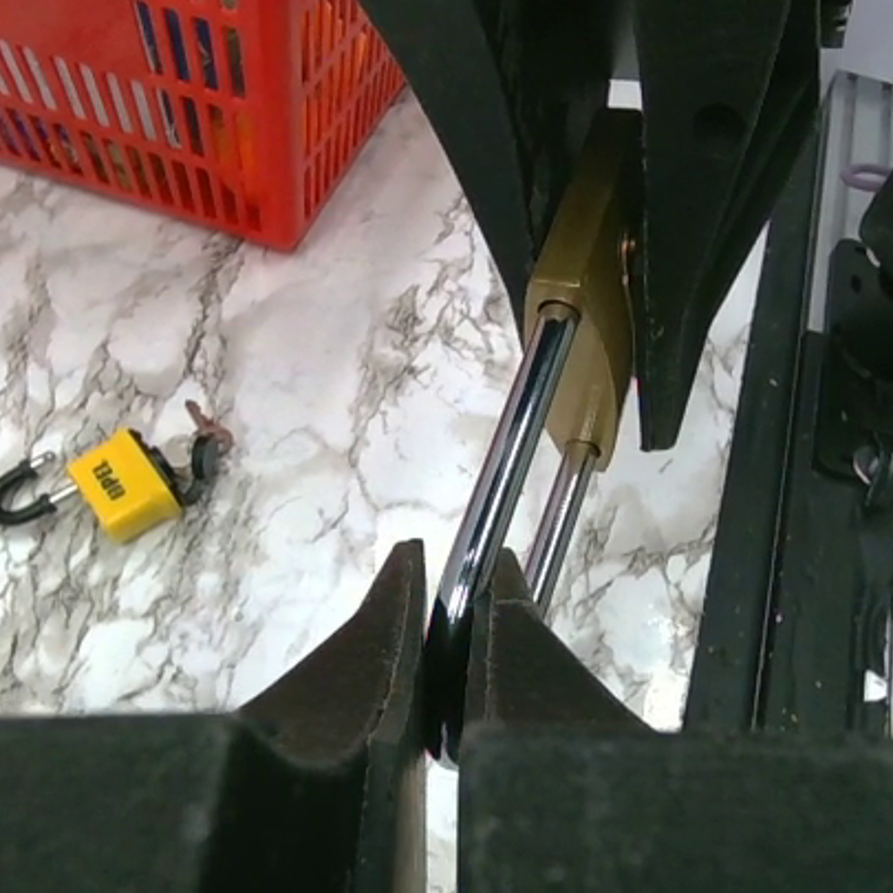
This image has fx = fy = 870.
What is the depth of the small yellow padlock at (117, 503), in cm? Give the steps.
Actual size ≈ 4.8 cm
Opposite edges: (98, 446), (130, 539)
Apparent size = √((130 - 98)² + (539 - 446)²) = 98 px
Distance from the camera = focal length × actual size / apparent size = 870 × 4.8 / 98 = 42.6 cm
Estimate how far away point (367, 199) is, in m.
0.570
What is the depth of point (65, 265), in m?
0.510
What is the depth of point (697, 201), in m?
0.138
